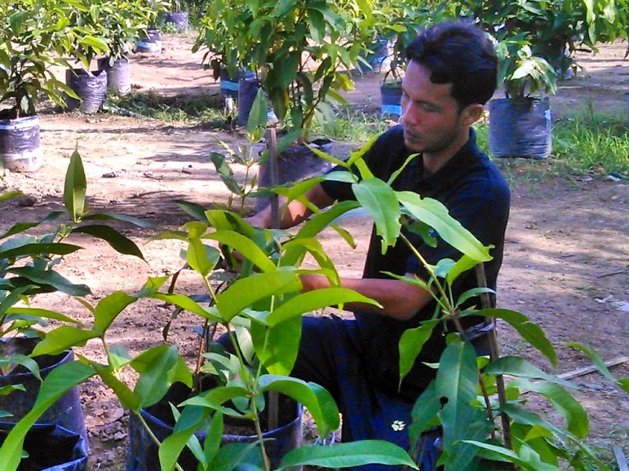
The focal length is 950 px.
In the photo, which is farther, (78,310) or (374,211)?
(78,310)

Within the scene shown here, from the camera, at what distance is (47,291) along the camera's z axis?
60.8 inches

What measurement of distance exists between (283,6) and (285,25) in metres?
0.25

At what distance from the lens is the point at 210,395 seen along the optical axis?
1.03 m

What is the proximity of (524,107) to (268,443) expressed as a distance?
16.6 feet

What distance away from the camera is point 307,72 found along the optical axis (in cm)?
529

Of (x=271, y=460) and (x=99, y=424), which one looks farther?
(x=99, y=424)

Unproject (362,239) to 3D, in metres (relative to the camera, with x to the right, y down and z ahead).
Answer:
(0.25, 0.02, 5.12)

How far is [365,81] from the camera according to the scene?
10.6m

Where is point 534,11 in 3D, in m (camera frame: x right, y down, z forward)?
(1.43, -1.48, 6.53)

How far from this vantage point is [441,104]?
2.42m

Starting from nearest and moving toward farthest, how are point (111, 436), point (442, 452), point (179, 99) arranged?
point (442, 452)
point (111, 436)
point (179, 99)

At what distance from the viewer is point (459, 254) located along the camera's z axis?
2.17 meters

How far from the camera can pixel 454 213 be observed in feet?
7.78

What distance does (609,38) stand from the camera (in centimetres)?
714

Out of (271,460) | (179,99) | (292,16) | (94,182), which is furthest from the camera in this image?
(179,99)

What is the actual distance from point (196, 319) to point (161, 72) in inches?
306

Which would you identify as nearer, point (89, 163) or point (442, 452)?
point (442, 452)

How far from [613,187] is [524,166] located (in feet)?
2.12

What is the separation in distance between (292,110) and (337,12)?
68 centimetres

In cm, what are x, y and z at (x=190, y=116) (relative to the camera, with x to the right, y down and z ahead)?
(-111, -107, 846)

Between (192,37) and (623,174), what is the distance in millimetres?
9486

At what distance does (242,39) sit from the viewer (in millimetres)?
5180
